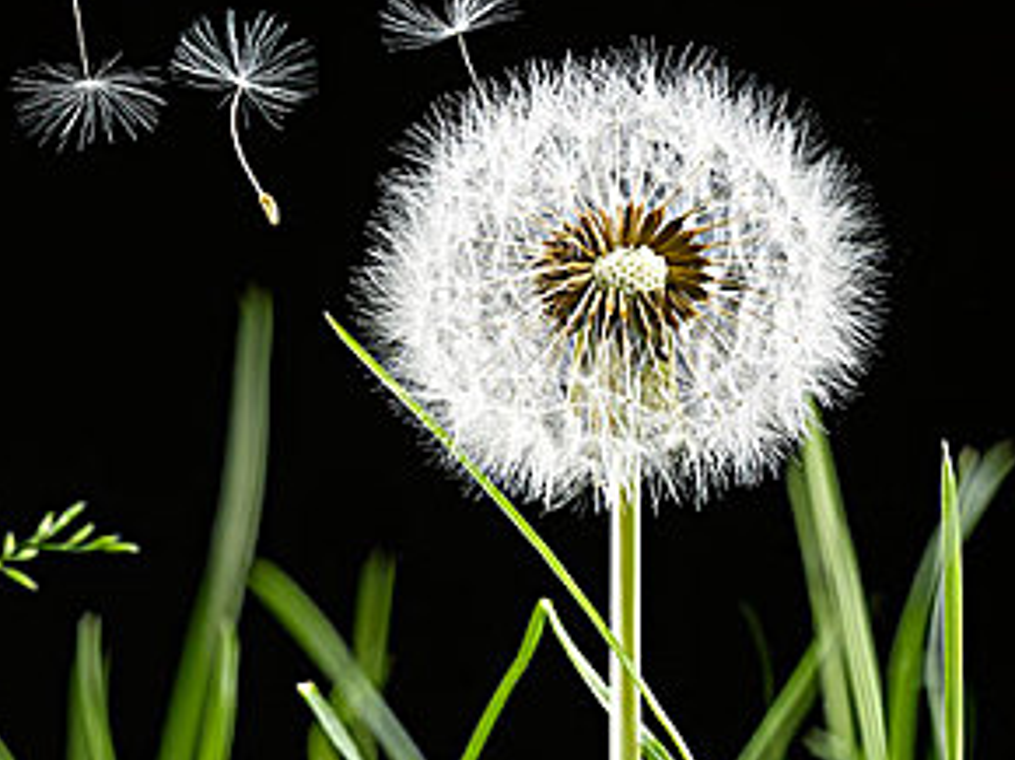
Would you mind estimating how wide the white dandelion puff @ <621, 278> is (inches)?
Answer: 1.8 in
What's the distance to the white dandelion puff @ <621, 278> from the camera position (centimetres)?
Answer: 22.2 cm
